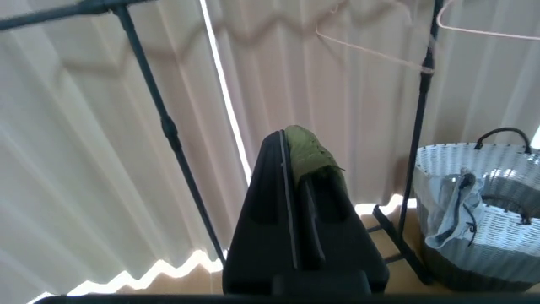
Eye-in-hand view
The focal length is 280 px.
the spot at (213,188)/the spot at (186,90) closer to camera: The spot at (186,90).
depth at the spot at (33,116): 0.790 meters.
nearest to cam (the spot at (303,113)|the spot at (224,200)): The spot at (303,113).
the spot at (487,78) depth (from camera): 1.055 meters.
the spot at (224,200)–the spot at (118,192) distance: 0.401 meters.
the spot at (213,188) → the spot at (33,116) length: 0.608 meters.
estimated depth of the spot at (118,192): 1.019 meters.
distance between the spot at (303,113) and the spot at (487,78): 0.742 meters.
